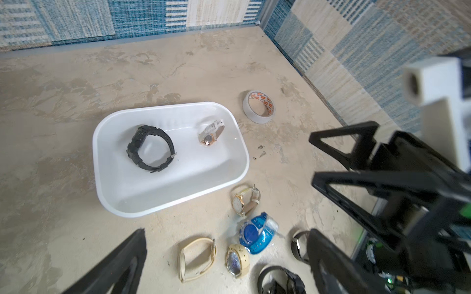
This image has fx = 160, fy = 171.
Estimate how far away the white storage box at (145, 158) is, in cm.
25.7
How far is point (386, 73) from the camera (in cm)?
46.5
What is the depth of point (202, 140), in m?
0.355
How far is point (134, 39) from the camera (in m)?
0.421
